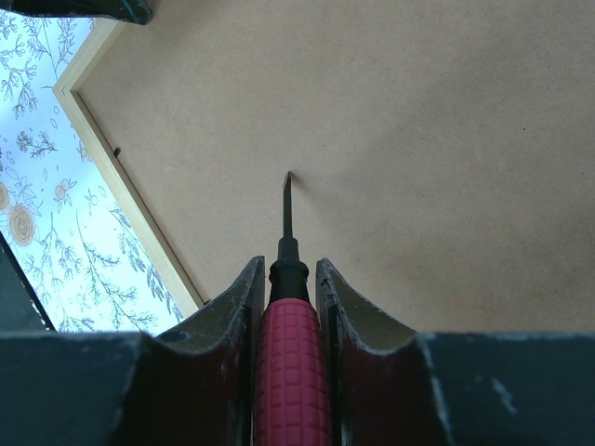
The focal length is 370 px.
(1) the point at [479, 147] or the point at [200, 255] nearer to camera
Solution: the point at [479, 147]
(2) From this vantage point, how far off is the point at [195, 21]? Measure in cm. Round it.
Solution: around 23 cm
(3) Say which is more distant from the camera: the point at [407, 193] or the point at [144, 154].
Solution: the point at [144, 154]
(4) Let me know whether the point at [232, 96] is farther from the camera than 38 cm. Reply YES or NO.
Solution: NO
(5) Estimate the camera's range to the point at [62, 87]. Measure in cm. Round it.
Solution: around 29 cm
